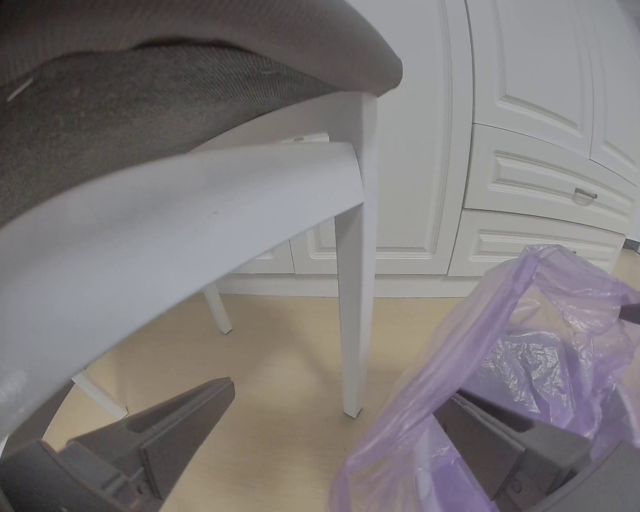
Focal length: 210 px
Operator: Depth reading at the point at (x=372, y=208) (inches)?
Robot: 5.8 inches
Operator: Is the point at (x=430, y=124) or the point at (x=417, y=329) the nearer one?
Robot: the point at (x=430, y=124)
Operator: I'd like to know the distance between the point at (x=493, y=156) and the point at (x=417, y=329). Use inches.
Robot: 16.7 inches
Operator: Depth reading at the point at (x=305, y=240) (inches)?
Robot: 20.2 inches
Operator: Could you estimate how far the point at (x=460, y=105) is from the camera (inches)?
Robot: 12.5 inches
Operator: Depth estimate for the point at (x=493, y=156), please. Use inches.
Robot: 13.6 inches
